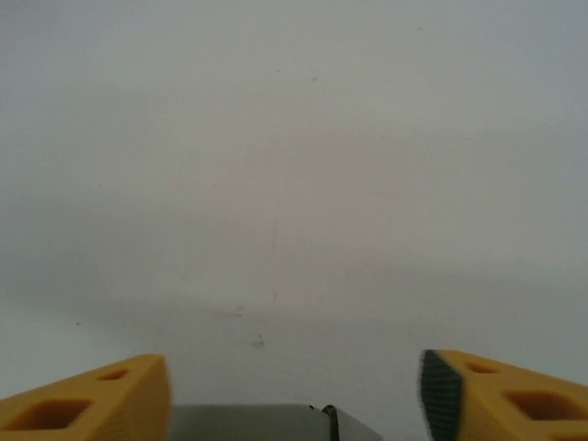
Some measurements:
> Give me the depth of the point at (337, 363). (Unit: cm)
19.7 cm
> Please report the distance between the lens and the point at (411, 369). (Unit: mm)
187 mm
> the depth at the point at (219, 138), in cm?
30.6 cm
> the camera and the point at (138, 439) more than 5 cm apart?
yes
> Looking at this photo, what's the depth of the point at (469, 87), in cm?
26.9 cm
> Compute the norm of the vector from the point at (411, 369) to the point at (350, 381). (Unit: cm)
3.0 cm
